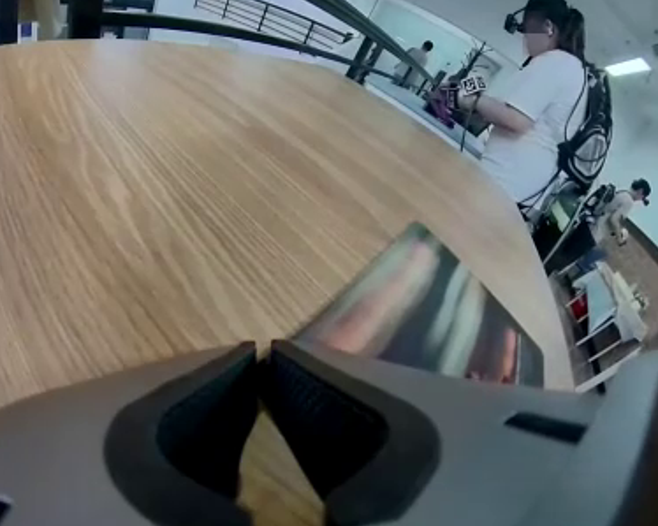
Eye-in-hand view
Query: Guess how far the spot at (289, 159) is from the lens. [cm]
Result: About 23.6 cm.
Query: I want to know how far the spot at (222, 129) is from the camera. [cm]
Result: About 21.4 cm.
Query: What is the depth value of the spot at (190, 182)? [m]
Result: About 0.153 m.
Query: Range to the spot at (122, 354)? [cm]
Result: About 8.3 cm.
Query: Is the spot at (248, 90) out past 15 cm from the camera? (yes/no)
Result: Yes.
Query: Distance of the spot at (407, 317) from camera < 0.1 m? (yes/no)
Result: No.
